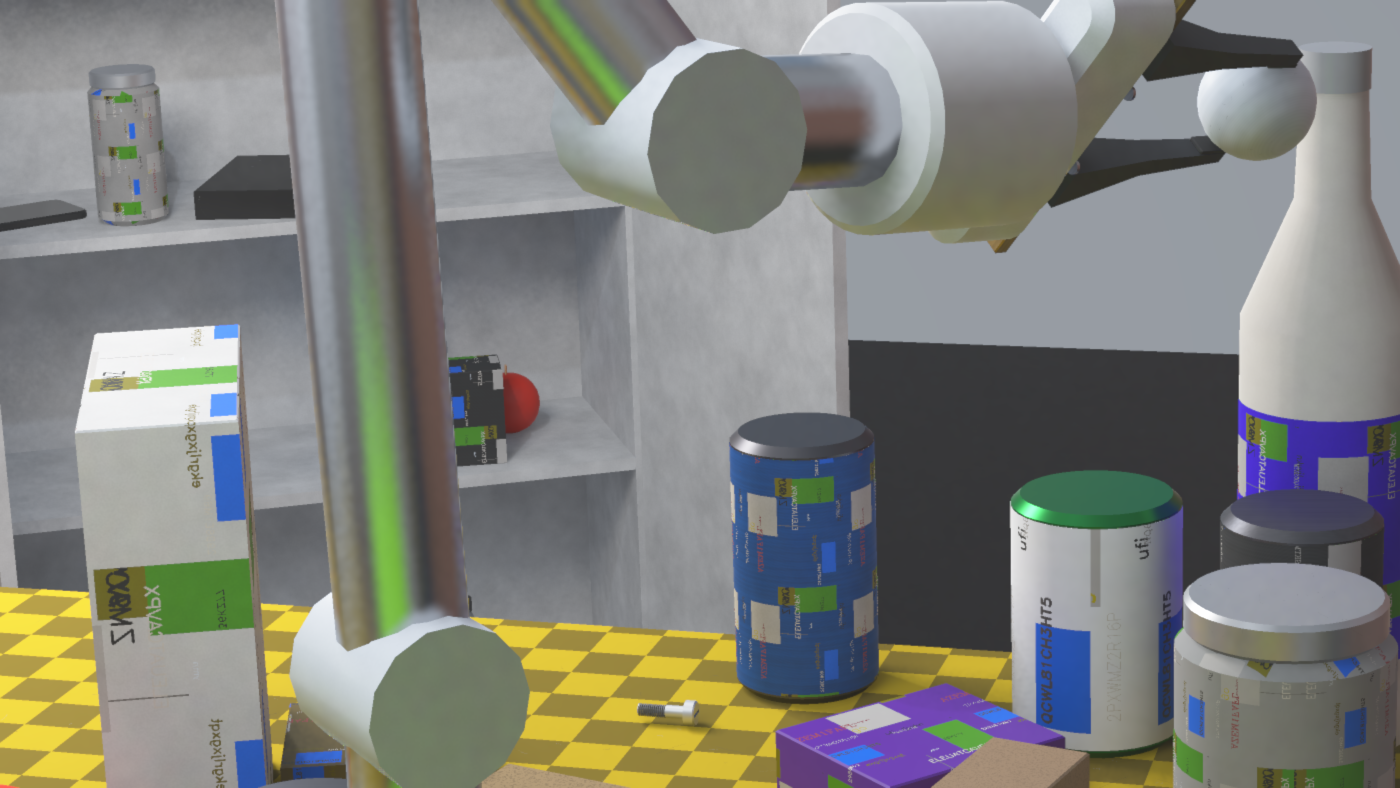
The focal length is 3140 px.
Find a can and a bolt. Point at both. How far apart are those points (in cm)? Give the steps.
Can: pixel (1096, 608), depth ≈ 133.2 cm
Bolt: pixel (672, 711), depth ≈ 140.7 cm
Gap across the image ≈ 18.8 cm
Depth gap = 140.7 − 133.2 = 7.5 cm
Straight-line distance = √(gap across the image² + depth gap²) = √(18.8² + 7.5²) = 20.2 cm
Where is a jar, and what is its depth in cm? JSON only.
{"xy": [1285, 680], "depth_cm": 114.7}
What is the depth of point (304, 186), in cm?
88.1
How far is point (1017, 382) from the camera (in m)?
5.515
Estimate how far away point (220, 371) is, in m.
1.255
